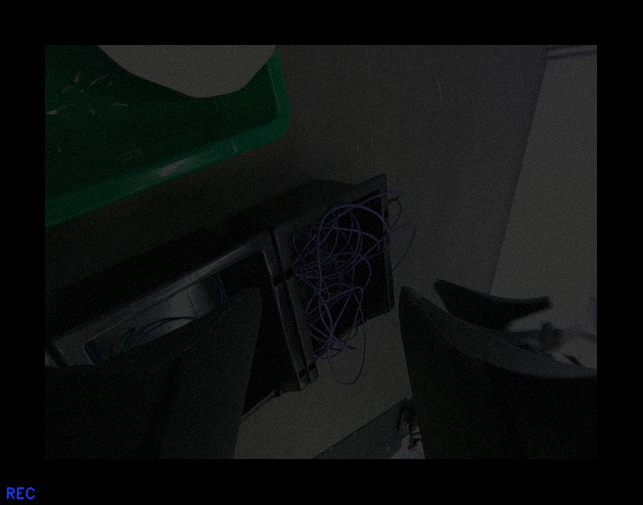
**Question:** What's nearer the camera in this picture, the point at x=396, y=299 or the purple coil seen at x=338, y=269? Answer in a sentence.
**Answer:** The purple coil seen at x=338, y=269 is in front.

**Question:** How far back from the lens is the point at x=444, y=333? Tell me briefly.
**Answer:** Estimated at 0.091 m.

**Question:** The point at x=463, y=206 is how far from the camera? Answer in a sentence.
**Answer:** That's 0.591 m.

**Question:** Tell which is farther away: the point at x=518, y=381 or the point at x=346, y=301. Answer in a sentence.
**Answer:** The point at x=346, y=301 is further.

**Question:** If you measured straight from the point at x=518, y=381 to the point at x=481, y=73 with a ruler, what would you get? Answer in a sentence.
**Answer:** I get 0.601 m.

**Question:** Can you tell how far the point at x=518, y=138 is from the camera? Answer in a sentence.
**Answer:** The depth is 0.715 m.

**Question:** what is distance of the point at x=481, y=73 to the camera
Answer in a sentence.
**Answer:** I'd estimate 0.525 m.

